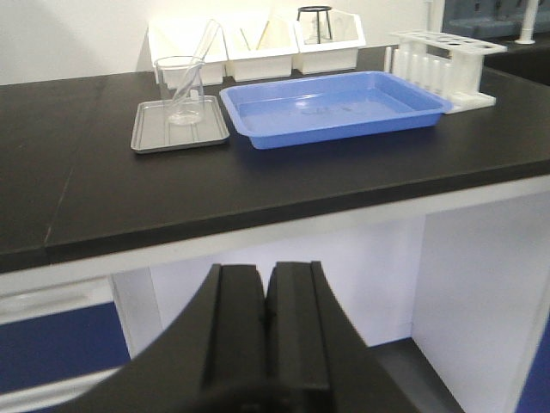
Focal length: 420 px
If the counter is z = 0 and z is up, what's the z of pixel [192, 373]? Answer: It's 19 centimetres up.
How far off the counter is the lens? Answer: It's 25 centimetres up.
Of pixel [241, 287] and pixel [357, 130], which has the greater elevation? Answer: It's pixel [241, 287].
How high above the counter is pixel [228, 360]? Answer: Its height is 18 centimetres.
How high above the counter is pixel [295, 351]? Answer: Its height is 18 centimetres.
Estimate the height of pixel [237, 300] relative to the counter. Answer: It's 18 centimetres up.
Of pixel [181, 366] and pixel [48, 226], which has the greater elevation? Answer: Pixel [181, 366] is higher.
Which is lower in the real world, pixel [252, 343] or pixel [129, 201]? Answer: It's pixel [129, 201].
